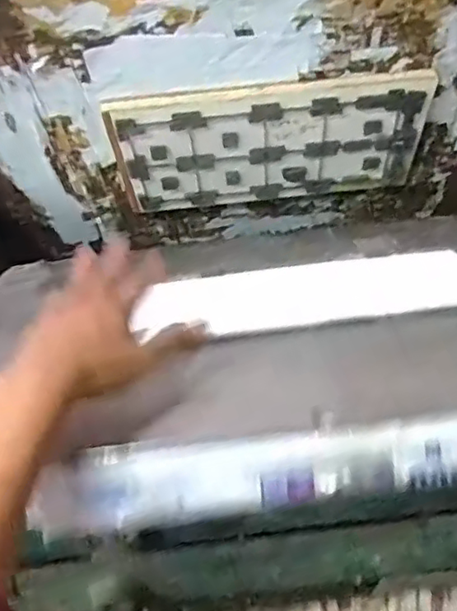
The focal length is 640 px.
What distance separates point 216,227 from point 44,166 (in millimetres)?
276

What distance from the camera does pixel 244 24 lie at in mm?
671

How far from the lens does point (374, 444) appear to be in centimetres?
40.2

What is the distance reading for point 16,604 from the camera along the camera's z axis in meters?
0.560

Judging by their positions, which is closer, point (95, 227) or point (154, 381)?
point (154, 381)

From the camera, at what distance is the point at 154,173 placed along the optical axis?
2.750 ft

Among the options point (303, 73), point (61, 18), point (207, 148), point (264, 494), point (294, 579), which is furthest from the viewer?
point (207, 148)

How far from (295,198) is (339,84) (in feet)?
0.756

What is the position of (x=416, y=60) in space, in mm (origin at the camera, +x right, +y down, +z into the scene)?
(216, -282, 731)

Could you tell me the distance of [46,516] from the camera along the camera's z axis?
41.4 cm

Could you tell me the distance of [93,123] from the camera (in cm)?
76.9

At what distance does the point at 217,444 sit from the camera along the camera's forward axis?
412 mm

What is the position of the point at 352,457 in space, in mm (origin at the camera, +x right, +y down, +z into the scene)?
(79, 97, 402)

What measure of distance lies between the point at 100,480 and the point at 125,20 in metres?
0.472

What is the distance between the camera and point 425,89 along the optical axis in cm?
75.5

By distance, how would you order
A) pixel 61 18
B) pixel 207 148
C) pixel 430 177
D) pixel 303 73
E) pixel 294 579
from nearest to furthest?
1. pixel 294 579
2. pixel 61 18
3. pixel 303 73
4. pixel 207 148
5. pixel 430 177

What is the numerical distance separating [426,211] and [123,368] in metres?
0.723

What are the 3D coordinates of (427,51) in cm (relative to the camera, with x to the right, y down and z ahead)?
(22.6, -28.8, 72.0)

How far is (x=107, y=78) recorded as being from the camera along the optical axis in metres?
0.719

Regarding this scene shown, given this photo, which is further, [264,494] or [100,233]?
[100,233]

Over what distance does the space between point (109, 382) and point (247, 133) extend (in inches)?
18.71

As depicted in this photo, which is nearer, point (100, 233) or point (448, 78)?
point (448, 78)

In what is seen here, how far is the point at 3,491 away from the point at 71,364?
0.310ft
